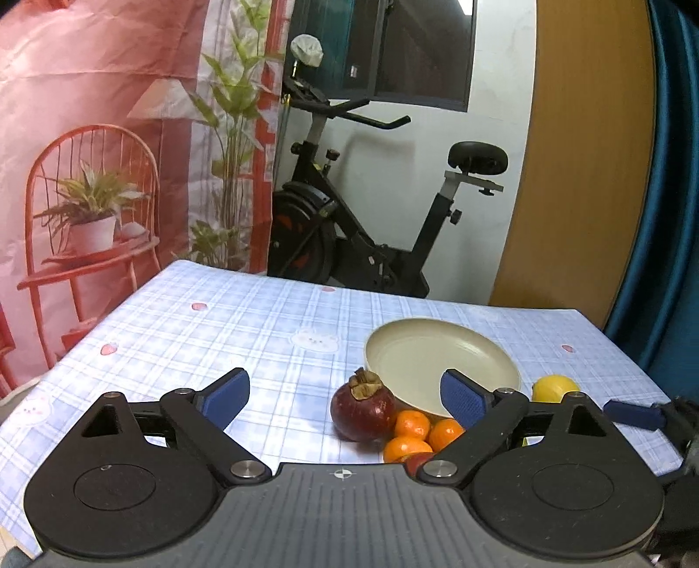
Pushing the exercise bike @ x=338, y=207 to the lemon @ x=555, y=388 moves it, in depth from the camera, closer
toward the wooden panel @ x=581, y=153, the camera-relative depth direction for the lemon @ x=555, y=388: farther
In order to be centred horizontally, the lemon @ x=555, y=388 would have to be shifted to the left.
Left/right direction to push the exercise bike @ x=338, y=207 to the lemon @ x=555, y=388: right.
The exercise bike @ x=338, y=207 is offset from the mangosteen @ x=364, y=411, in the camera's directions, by 0.040 metres to the left, 0.435 metres up and 0.972 metres forward.
